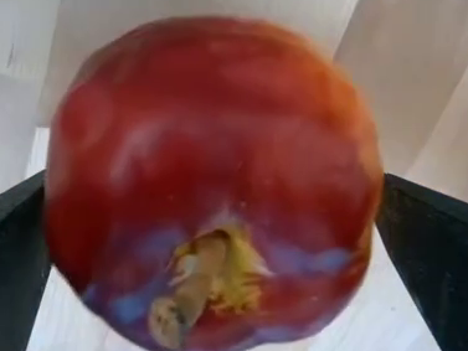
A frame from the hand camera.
Q: sideways + vertical offset from gripper axis to the red apple @ (x=214, y=182)
A: left: 0.6 centimetres, down: 2.2 centimetres
B: left: 0.6 centimetres, up: 2.2 centimetres
A: B
